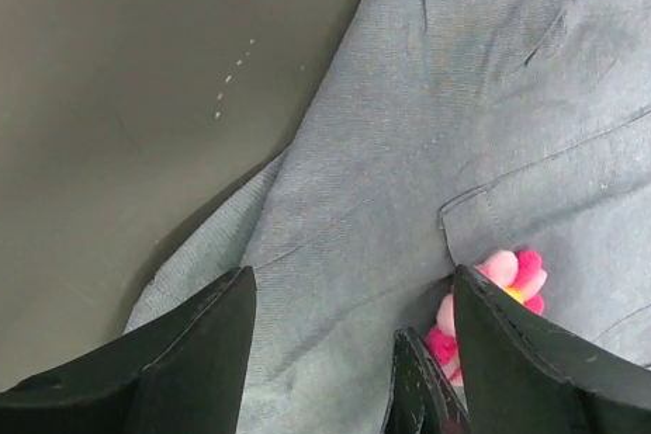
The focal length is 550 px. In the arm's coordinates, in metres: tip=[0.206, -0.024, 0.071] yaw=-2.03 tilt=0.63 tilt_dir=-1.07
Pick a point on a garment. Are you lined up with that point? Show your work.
Garment: pixel (516, 97)
Going straight down, the gripper lands at: (300, 217)
Gap right in the image ≈ 0.081 m
Gap up in the image ≈ 0.037 m
Image right, in the arm's axes = (cos(yaw), sin(yaw)) = (cos(-2.03), sin(-2.03)) = (-0.443, -0.896)
Image up, in the arm's axes = (-sin(yaw), cos(yaw)) = (0.896, -0.443)
Move = gap right × image right + gap up × image up = 0.081 × (-0.443, -0.896) + 0.037 × (0.896, -0.443) = (-0.003, -0.089) m
Target = tip + move = (0.206, -0.024) + (-0.003, -0.089) = (0.203, -0.113) m
Distance to move = √((-0.003)² + (-0.089)²) = 0.089 m
Lined up (within 0.02 m)? 0.089 ≥ 0.02, so no
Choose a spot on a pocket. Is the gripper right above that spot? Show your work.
Pocket: pixel (608, 207)
Going straight down, the gripper lands at: (300, 217)
Gap right in the image ≈ 0.147 m
Gap up in the image ≈ -0.020 m
Image right, in the arm's axes = (cos(yaw), sin(yaw)) = (cos(-2.03), sin(-2.03)) = (-0.443, -0.896)
Image up, in the arm's axes = (-sin(yaw), cos(yaw)) = (0.896, -0.443)
Move = gap right × image right + gap up × image up = 0.147 × (-0.443, -0.896) + (-0.020) × (0.896, -0.443) = (-0.083, -0.123) m
Target = tip + move = (0.206, -0.024) + (-0.083, -0.123) = (0.123, -0.147) m
Distance to move = √((-0.083)² + (-0.123)²) = 0.148 m
Lined up (within 0.02 m)? 0.148 ≥ 0.02, so no
